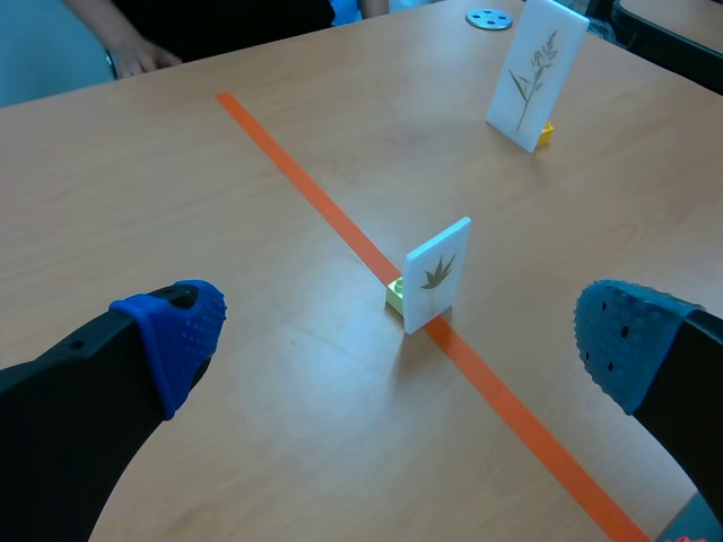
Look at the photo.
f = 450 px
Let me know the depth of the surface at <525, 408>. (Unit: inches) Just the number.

12.5

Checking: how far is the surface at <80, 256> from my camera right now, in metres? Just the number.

0.377

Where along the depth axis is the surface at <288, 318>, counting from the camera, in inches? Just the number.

13.9

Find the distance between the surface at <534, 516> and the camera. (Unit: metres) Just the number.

0.275

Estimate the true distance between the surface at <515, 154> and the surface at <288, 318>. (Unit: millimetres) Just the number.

326

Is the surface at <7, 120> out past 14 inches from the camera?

Yep

